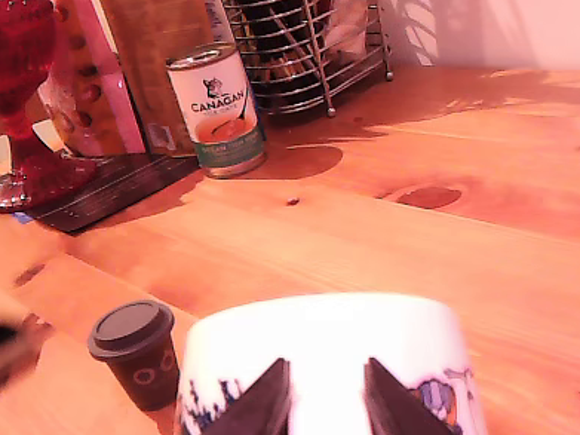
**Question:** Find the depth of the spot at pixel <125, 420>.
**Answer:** around 297 mm

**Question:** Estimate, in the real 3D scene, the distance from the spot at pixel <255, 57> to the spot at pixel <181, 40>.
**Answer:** around 62 mm

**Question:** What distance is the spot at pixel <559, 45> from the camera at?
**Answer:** around 544 mm

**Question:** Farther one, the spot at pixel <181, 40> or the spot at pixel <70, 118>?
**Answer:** the spot at pixel <70, 118>

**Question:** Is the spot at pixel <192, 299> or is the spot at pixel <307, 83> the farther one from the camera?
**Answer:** the spot at pixel <307, 83>

